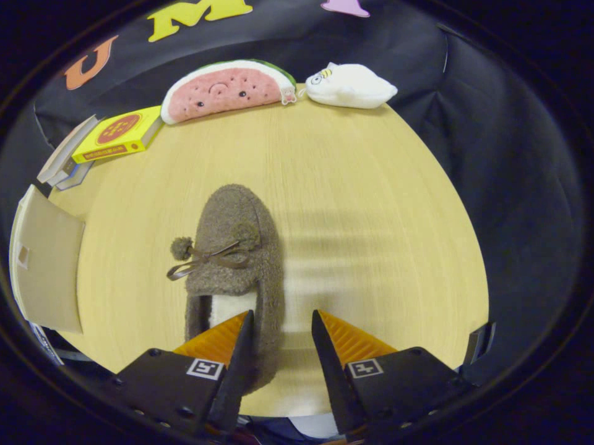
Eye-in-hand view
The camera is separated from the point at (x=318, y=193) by 10 in.
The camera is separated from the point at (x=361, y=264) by 8 in.
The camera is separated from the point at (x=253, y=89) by 12 in.
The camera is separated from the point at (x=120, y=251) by 8 in.
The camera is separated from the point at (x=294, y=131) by 13 in.
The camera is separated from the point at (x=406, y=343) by 6 in.
